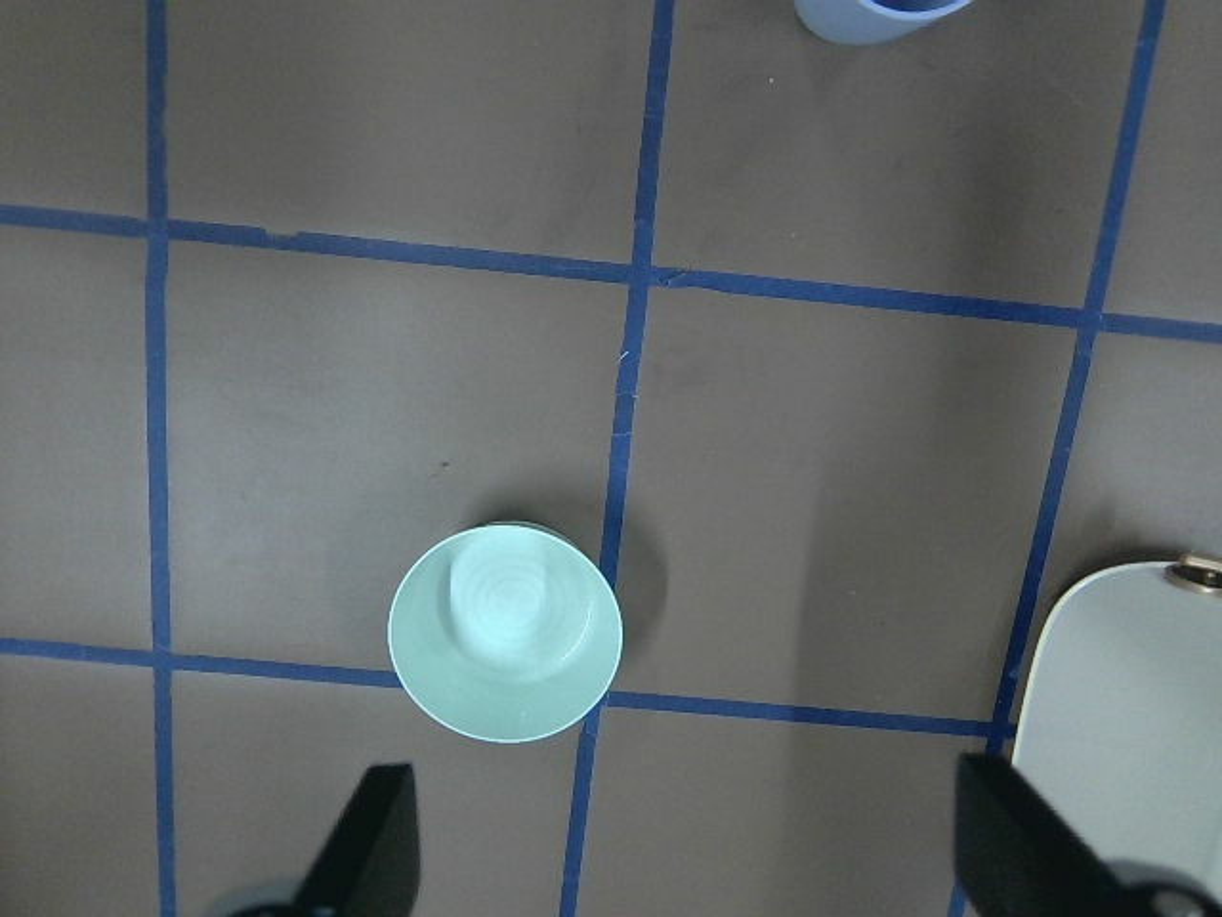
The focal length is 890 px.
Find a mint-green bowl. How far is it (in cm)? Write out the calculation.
Location: (503, 631)
Opposite edges: (425, 554), (584, 713)
Apparent span = sqrt((584 - 425)^2 + (713 - 554)^2) = 225 px
Real span ≈ 12.0 cm
Distance from the camera = focal length * real span / apparent span = 890 * 12.0 / 225 = 47.5 cm
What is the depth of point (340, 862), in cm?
11.5
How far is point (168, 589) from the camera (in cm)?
49.3
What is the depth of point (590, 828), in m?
0.530
